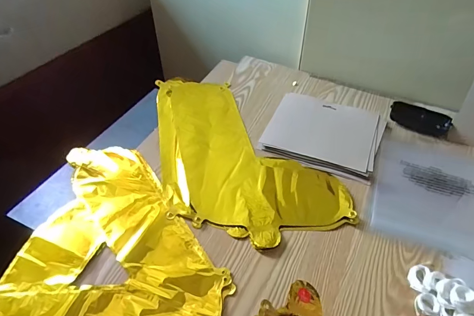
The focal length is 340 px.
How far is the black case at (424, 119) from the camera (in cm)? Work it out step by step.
Endpoints: (390, 106), (452, 126)
Physical size ≈ 12.7 cm
Apparent size = √((452 - 390)² + (126 - 106)²) = 65 px
Depth = focal length × physical size / apparent size = 340 × 12.7 / 65 = 66.4 cm
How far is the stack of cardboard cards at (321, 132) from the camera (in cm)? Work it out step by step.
Endpoints: (269, 120), (377, 149)
Physical size ≈ 21.2 cm
Apparent size = √((377 - 269)² + (149 - 120)²) = 112 px
Depth = focal length × physical size / apparent size = 340 × 21.2 / 112 = 64.4 cm
